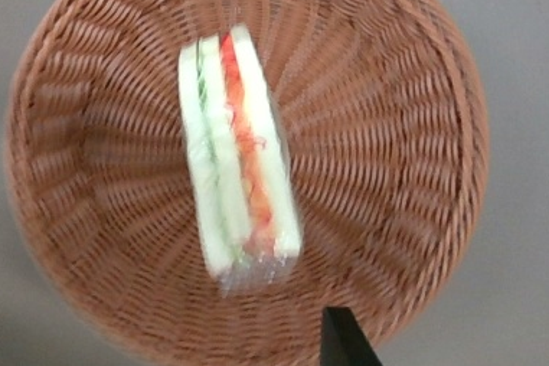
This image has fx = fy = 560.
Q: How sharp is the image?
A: Slightly blurry and soft
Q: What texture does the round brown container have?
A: It has a woven, wicker-like texture.
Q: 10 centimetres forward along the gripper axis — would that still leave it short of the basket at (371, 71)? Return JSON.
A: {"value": true}
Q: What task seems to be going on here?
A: Picking up or placing food
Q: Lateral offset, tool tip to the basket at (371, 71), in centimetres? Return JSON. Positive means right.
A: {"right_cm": 12.3}
